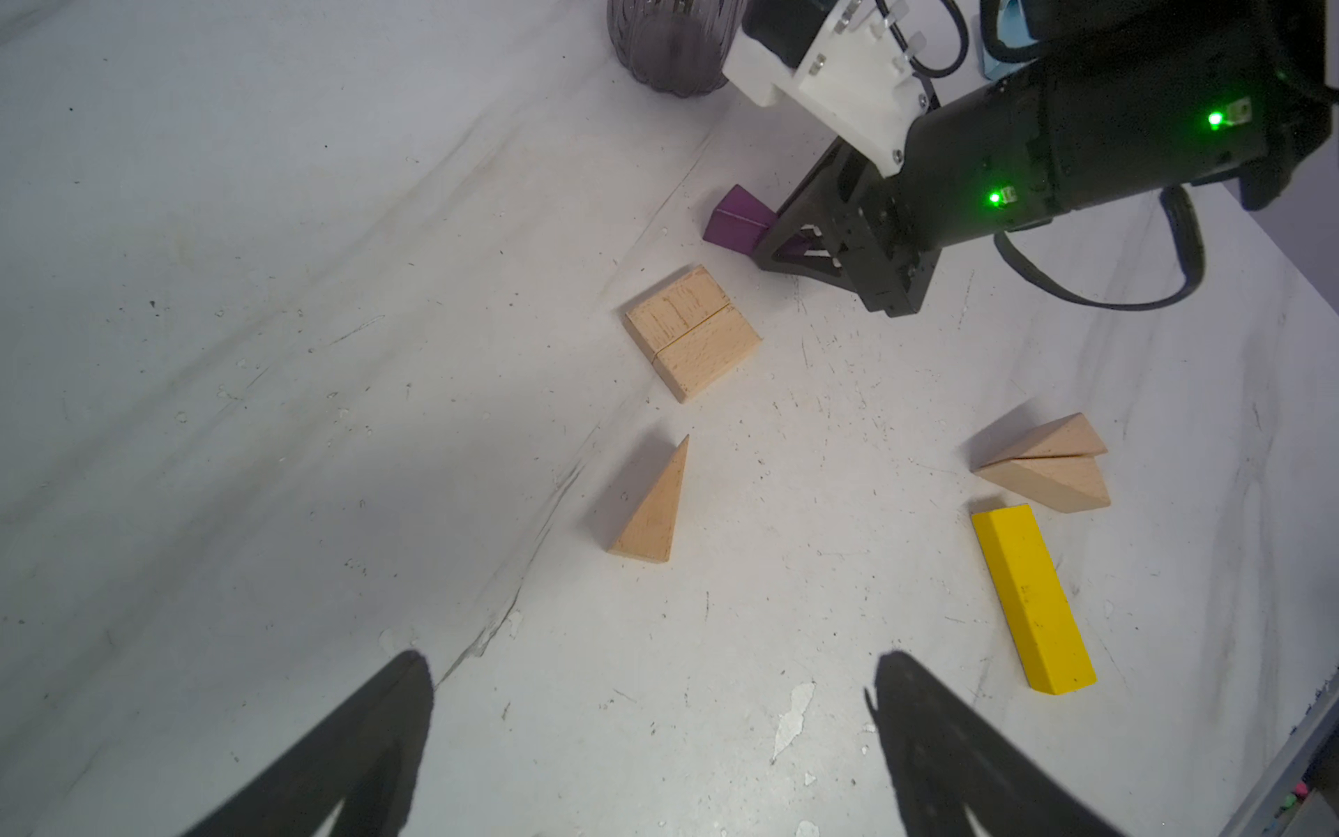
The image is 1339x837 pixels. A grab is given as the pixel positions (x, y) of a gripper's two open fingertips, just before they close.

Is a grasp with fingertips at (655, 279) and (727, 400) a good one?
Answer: Yes

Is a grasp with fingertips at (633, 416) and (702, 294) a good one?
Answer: No

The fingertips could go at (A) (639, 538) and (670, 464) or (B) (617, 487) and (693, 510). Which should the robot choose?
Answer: B

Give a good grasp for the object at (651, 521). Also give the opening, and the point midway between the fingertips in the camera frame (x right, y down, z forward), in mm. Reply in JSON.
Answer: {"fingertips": [[618, 488], [691, 511]], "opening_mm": 39, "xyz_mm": [-2, 41, 239]}

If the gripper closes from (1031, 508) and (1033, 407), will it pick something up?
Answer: Yes

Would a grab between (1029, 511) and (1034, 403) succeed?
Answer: Yes

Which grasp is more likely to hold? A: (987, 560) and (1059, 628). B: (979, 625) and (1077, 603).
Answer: B

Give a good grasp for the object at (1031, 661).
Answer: [[974, 608], [1071, 589]]

